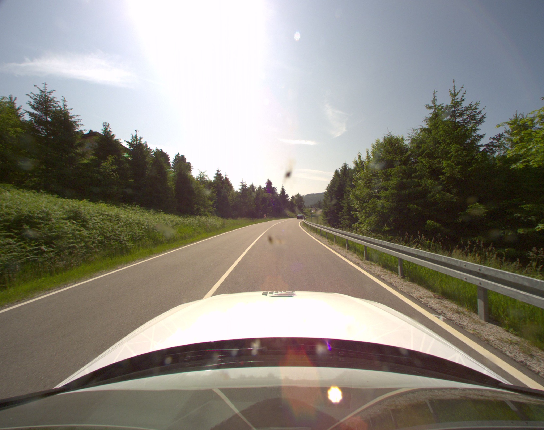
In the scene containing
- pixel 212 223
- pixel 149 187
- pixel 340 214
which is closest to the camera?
pixel 149 187

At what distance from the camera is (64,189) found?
50.6 ft

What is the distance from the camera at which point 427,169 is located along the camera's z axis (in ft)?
41.8

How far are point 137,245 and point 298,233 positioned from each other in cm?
1079

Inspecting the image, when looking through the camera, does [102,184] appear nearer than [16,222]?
No

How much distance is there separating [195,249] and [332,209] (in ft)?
100

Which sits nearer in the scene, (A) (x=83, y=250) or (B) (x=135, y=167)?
(A) (x=83, y=250)

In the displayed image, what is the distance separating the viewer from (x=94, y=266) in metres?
6.58

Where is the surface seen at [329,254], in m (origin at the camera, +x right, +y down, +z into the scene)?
(2.01, 1.49, 7.62)

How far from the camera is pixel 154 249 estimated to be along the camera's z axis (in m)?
9.47

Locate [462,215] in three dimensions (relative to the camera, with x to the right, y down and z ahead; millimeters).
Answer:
(9363, 65, 10231)

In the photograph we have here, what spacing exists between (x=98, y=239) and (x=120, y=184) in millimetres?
13815

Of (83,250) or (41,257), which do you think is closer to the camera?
(41,257)

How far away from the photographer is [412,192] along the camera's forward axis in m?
12.3

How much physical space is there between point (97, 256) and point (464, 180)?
1849cm

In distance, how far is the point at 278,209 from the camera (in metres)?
77.0

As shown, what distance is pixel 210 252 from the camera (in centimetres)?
853

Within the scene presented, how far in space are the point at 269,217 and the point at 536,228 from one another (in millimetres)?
49642

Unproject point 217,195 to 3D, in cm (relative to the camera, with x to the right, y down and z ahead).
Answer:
(-1189, -359, 4154)

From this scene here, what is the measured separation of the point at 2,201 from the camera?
7705 millimetres

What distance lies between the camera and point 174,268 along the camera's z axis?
19.9 feet

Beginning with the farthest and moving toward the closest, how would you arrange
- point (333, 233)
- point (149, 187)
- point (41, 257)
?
point (149, 187)
point (333, 233)
point (41, 257)

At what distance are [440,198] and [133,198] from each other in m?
23.5
